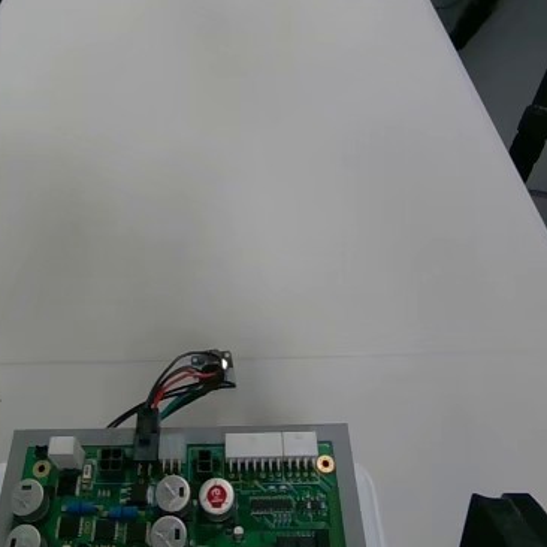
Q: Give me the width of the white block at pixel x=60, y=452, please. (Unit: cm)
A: 2.0 cm
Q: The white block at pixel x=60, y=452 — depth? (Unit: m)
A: 0.309 m
